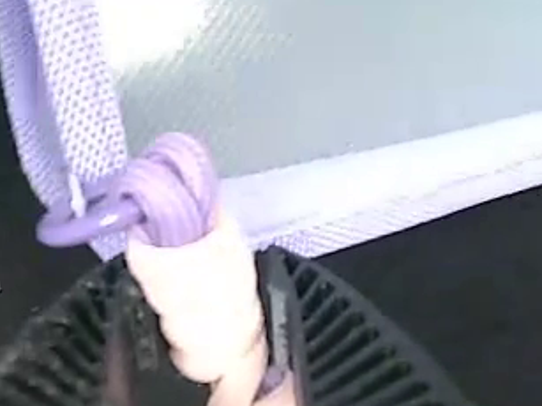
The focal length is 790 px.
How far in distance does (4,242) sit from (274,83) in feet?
0.288

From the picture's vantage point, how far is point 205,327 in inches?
4.92

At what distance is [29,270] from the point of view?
22.1 centimetres

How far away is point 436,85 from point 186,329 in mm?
107

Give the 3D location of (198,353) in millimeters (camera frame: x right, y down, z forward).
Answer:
(-11, 24, 126)

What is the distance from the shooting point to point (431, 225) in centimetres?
21.3

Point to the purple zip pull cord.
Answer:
(165, 189)

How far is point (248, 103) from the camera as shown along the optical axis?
0.628ft

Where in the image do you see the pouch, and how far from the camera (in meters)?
(410, 52), 0.199 meters

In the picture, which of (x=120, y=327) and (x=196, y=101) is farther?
(x=196, y=101)

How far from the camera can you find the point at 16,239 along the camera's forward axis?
218 mm

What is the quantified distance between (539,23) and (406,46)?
0.034 meters

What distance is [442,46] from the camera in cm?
20.0

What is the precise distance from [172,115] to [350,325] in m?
0.088

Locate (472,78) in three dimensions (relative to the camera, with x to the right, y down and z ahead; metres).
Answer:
(0.051, -0.032, 0.202)

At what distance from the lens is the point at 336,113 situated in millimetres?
199

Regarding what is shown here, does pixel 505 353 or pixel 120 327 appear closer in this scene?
pixel 120 327

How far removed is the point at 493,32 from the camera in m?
0.200
